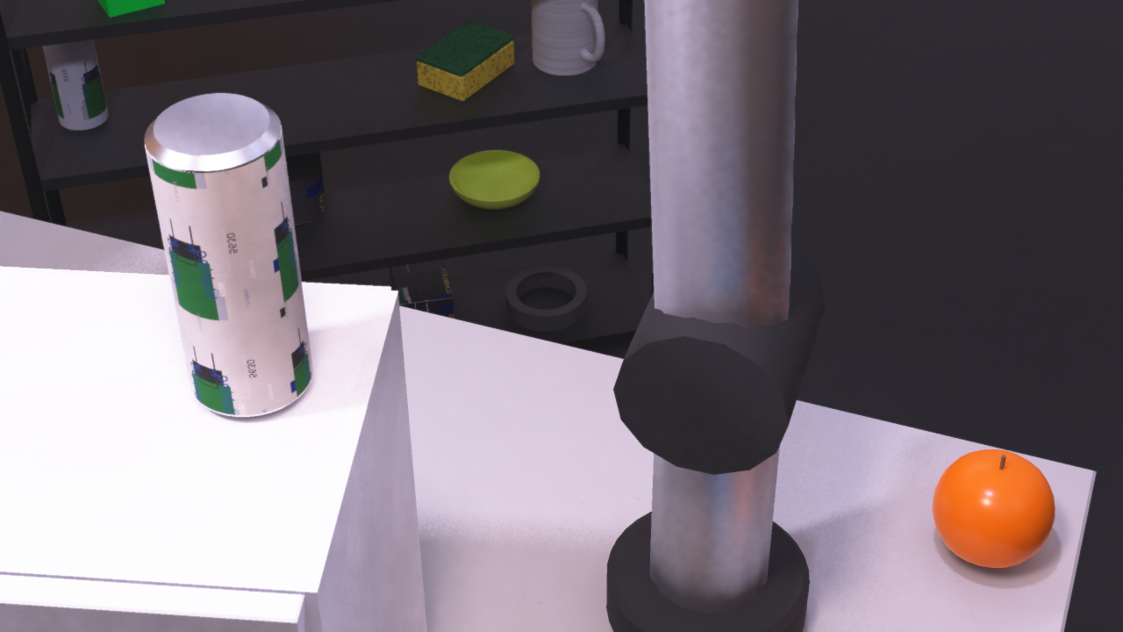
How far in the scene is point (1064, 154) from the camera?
2.495 meters

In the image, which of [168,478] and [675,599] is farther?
[675,599]

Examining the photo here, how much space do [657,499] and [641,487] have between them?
0.500 feet

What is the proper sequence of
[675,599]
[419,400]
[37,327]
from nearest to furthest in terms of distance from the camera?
[37,327] → [675,599] → [419,400]

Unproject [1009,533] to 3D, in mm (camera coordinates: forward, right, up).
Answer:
(1007, 257, -125)

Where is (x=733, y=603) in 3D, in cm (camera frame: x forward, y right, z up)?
(97.4, 9.6, -16.0)

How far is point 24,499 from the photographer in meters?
0.712

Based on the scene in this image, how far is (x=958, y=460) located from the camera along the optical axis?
3.415ft

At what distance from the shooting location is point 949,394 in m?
2.100

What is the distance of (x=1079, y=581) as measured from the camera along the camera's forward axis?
1.866 meters

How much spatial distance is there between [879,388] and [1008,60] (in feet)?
2.687

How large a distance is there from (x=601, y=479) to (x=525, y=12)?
1.818 meters

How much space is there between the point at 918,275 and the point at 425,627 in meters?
1.447

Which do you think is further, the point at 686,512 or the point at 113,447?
the point at 686,512

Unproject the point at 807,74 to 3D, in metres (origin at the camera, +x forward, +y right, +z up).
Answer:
(2.671, 0.375, 0.368)

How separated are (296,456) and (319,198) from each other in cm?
135.3

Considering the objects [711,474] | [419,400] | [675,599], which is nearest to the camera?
[711,474]

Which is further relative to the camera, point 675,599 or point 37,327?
point 675,599

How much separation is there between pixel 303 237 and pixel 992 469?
3.869 ft

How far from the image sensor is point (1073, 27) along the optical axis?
277.3cm

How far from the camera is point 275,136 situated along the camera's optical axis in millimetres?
681

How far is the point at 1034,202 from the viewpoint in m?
2.405

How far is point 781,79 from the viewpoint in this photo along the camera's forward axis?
0.775 m
